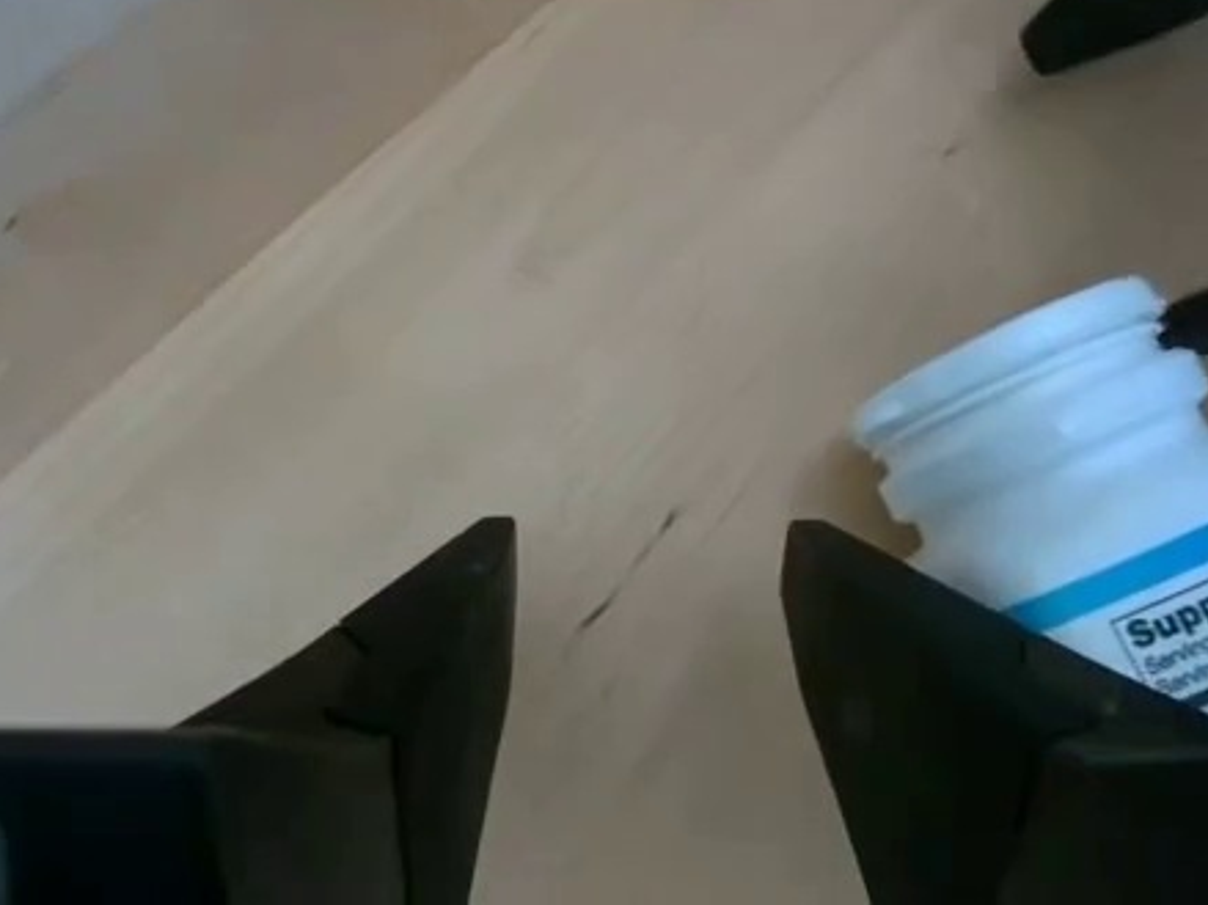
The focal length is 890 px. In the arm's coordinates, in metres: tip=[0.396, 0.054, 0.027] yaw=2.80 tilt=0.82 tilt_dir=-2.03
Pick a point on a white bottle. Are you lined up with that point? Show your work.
White bottle: at (1181, 543)
Spot straight below the gripper: (621, 607)
Offset right in the picture ~ 0.052 m
Offset up in the picture ~ -0.002 m
Picture right, in the arm's axes = (cos(yaw), sin(yaw)) = (cos(2.80), sin(2.80)) = (-0.942, 0.335)
Picture up, in the arm's axes = (-sin(yaw), cos(yaw)) = (-0.335, -0.942)
Move = offset right * picture right + offset up * picture up = 0.052 * (-0.942, 0.335) + (-0.002) * (-0.335, -0.942) = (-0.048, 0.019) m
Goal = tip + move = (0.396, 0.054) + (-0.048, 0.019) = (0.348, 0.073) m
Length of the move = sqrt((-0.048)**2 + 0.019**2) = 0.052 m
Lined up (within 0.02 m)? 0.052 >= 0.02, so no
